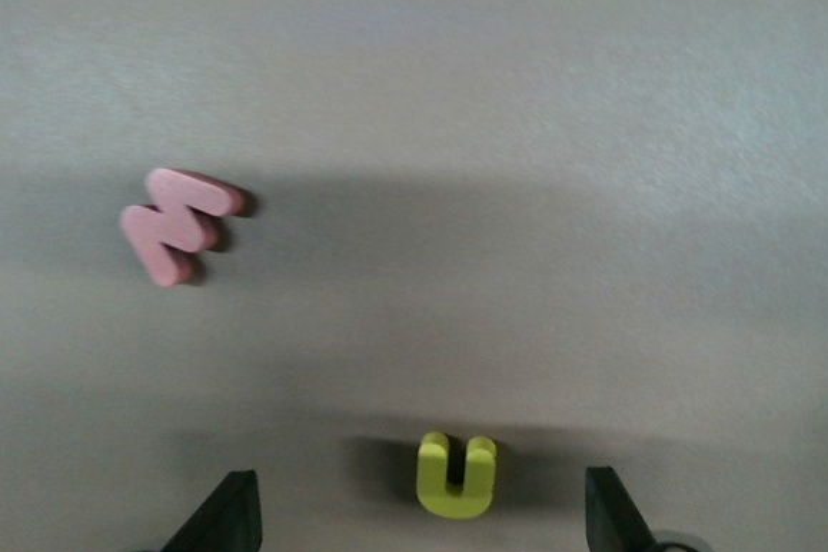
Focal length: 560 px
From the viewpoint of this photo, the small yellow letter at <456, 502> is 16.6 centimeters away.
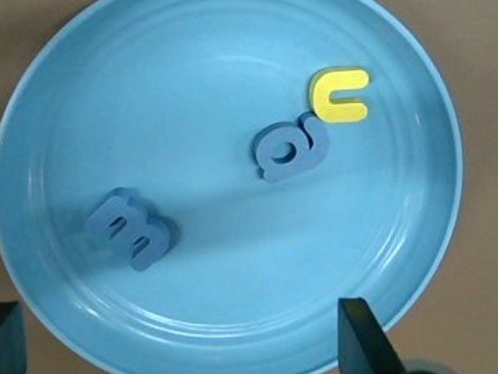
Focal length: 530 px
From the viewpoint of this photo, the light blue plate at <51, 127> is 21.8 centimeters away.
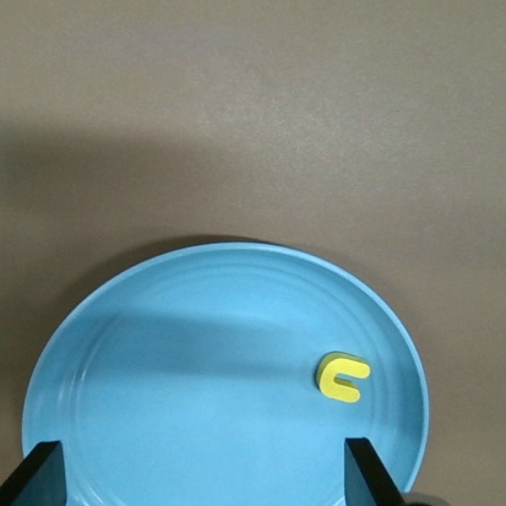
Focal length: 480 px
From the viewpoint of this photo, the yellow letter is 24.5 centimeters away.
